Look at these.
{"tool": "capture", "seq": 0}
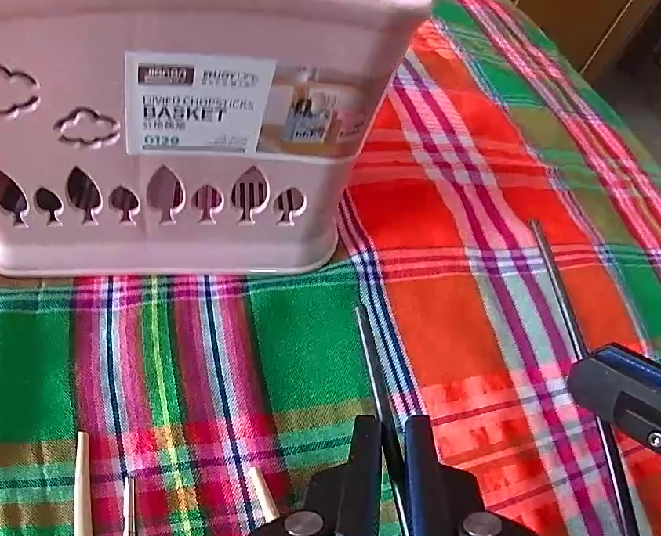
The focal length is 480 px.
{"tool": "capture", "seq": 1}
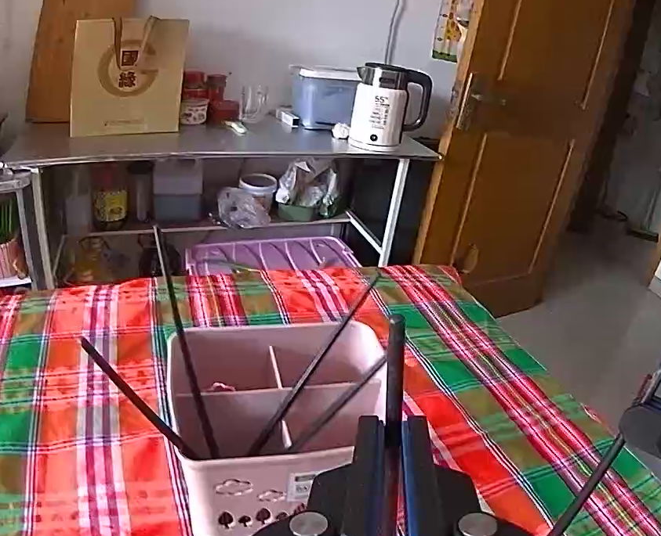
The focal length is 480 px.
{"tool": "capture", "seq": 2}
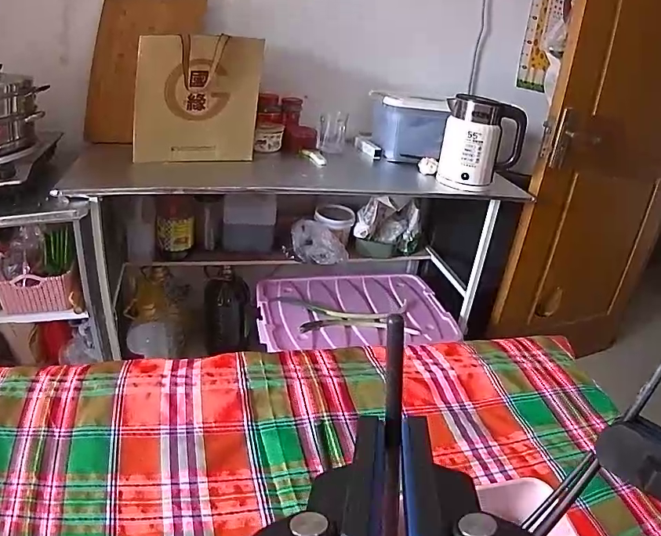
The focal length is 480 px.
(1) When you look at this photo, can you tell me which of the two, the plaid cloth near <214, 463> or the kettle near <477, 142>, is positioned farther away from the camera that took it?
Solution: The kettle
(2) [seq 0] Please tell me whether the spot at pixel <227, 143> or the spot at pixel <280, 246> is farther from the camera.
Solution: The spot at pixel <280, 246>
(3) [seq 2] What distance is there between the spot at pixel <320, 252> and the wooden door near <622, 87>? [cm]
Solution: 106 centimetres
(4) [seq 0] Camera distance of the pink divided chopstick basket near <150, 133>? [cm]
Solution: 12 centimetres
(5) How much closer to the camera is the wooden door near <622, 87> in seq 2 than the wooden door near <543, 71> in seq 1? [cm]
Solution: 23 centimetres
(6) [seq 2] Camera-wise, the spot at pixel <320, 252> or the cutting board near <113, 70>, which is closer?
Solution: The cutting board near <113, 70>
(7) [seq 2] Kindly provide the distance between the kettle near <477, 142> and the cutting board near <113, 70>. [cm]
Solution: 101 centimetres
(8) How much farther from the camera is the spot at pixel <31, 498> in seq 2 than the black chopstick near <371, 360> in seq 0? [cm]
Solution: 17 centimetres
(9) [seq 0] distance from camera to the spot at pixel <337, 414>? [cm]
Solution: 15 centimetres
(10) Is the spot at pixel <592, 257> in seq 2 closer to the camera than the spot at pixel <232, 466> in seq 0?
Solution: No
